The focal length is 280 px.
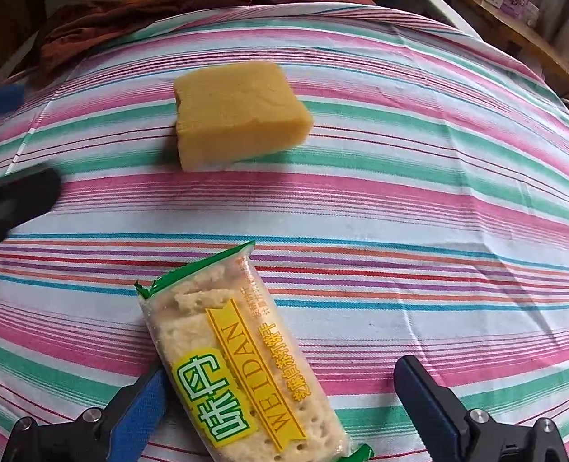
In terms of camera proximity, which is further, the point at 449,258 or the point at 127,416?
the point at 449,258

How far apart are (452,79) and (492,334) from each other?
9.19 inches

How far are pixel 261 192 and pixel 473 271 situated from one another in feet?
0.415

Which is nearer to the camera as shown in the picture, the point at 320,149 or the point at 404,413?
the point at 404,413

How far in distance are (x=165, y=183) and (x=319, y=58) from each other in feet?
0.525

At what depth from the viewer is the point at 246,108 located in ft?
0.423

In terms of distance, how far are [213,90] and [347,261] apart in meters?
0.114

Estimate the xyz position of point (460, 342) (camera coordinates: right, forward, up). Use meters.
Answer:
(0.091, 0.113, -0.053)

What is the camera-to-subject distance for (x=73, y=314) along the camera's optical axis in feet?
0.370

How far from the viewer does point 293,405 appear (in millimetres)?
85

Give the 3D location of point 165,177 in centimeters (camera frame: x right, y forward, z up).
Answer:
(-6.8, 14.8, 3.3)

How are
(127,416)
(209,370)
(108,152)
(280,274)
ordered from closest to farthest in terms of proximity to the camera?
(127,416) < (209,370) < (280,274) < (108,152)

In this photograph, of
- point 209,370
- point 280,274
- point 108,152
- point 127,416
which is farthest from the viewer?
point 108,152

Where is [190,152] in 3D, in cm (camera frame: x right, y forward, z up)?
(-4.8, 13.4, 4.2)

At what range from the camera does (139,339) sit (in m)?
0.110

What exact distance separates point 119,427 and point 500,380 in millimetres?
180

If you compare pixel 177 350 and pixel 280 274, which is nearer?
pixel 177 350

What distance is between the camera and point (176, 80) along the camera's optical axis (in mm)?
137

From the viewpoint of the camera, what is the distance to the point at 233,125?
125mm

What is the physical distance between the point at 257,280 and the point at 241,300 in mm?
10

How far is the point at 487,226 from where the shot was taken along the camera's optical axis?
14.3 cm

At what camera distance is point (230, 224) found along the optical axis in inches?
5.39

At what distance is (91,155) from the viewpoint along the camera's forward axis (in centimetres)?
15.7
